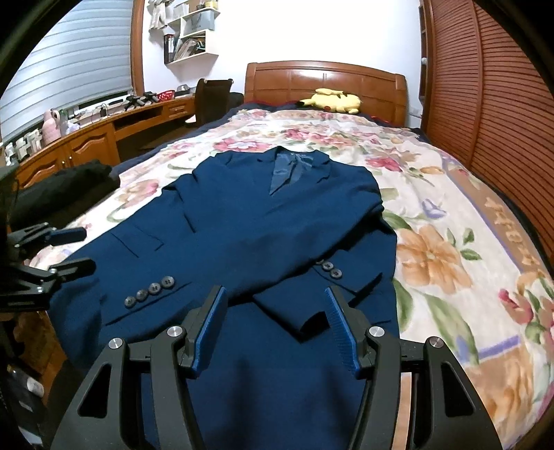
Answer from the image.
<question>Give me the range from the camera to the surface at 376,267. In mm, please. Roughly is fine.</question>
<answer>197 millimetres</answer>
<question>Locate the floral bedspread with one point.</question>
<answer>433,215</answer>
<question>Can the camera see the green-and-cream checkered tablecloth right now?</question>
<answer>No</answer>
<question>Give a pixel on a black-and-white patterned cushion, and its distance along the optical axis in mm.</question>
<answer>I can't answer that: there isn't a black-and-white patterned cushion in the photo.</answer>
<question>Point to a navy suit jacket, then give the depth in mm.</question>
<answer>262,225, 226 millimetres</answer>
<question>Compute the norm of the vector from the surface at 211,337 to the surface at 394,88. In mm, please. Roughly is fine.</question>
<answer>1901 millimetres</answer>
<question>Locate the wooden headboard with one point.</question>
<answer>325,83</answer>
